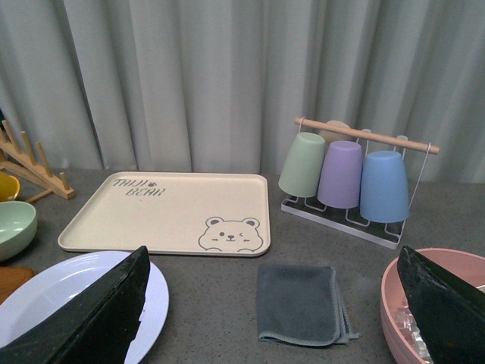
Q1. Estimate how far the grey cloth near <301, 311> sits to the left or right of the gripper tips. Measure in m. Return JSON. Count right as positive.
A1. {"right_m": 0.07}

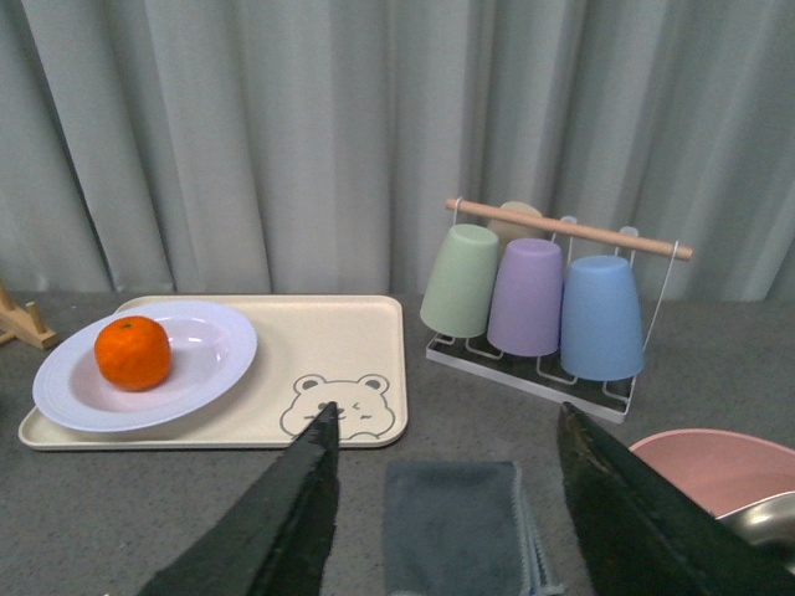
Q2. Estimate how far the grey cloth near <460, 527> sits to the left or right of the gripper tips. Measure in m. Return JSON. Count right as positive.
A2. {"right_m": 0.04}

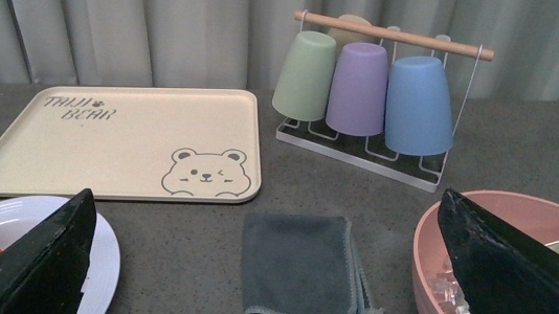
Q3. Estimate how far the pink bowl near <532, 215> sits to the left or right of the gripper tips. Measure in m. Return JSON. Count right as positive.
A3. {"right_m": 0.28}

